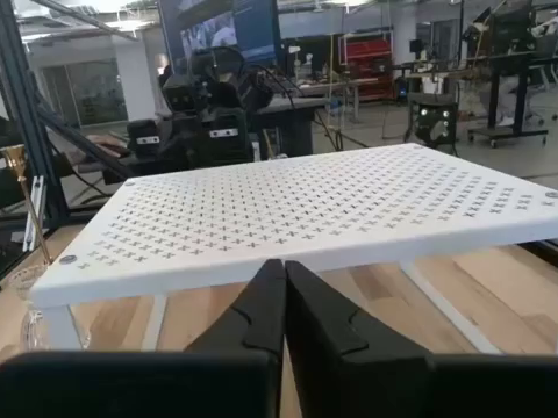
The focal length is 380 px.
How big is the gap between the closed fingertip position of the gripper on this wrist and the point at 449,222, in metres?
0.14

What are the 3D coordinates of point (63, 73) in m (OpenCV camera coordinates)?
(-2.212, -1.393, 3.701)

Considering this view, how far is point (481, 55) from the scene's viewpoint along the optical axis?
4047mm

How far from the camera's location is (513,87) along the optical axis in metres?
4.17

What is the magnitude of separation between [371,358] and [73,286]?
0.17m

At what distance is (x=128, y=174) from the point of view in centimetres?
69.3

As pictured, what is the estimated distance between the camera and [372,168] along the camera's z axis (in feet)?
1.10

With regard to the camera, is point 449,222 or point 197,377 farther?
point 449,222

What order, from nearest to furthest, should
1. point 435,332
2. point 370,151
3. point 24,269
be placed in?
point 435,332, point 370,151, point 24,269

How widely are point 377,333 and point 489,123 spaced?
4876mm

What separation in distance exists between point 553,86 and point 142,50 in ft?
14.87

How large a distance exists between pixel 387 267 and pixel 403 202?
246 millimetres

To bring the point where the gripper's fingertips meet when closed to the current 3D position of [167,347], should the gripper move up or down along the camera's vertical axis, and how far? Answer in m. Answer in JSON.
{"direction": "down", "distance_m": 0.117}

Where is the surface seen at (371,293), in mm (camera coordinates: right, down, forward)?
(102, 94, 428)

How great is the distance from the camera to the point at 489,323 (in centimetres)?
36.8

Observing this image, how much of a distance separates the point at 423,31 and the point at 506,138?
57.98 inches

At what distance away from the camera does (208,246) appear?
0.699ft

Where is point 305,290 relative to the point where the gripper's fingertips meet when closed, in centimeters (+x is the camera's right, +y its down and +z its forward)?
(0.4, -0.2, -2.6)

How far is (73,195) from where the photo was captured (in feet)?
2.53

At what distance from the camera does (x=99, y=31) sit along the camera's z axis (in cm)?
368.4

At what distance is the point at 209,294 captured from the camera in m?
0.45

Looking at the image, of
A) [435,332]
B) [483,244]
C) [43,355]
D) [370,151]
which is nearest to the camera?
[43,355]

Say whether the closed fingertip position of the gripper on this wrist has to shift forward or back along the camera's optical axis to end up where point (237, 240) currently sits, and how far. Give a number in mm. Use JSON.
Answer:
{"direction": "forward", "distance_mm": 109}

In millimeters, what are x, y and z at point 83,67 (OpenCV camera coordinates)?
(-2014, -1455, 3728)

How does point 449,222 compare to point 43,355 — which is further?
point 449,222

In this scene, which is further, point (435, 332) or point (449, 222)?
point (435, 332)

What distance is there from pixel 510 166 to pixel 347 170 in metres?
3.62
